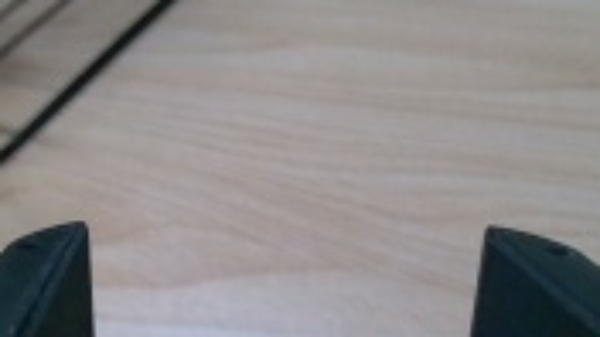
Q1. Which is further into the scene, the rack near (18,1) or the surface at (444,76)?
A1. The rack near (18,1).

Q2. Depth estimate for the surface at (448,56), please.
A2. Approx. 26.2 cm.

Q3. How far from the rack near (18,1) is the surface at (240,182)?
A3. Approx. 17.7 cm.

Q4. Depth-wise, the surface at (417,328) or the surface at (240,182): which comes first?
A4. The surface at (417,328).

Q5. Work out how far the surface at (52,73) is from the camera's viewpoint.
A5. Approx. 28.7 cm.

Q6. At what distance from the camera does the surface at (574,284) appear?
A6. Approx. 9.1 cm.

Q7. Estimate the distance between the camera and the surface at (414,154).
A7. Approx. 22.6 cm.

